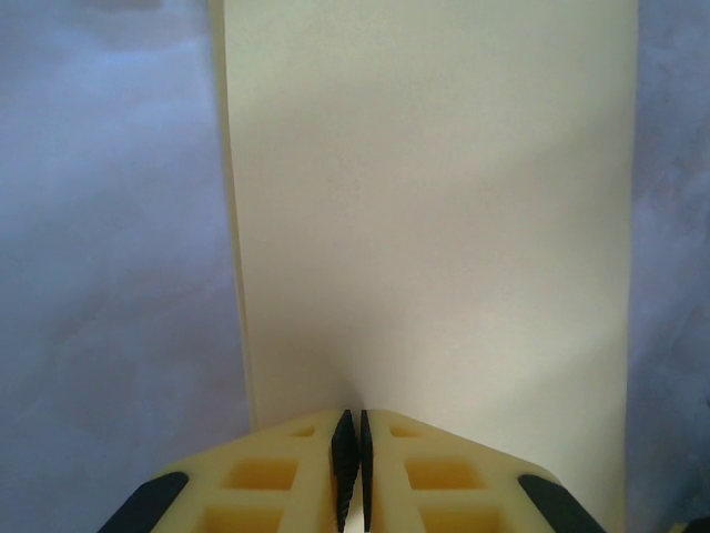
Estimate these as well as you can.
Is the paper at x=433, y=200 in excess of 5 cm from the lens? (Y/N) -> Y
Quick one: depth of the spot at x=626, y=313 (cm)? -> 12 cm
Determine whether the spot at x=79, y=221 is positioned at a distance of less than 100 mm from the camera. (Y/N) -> Y
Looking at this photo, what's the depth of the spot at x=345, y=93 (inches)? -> 3 in
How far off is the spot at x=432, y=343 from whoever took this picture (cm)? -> 10 cm
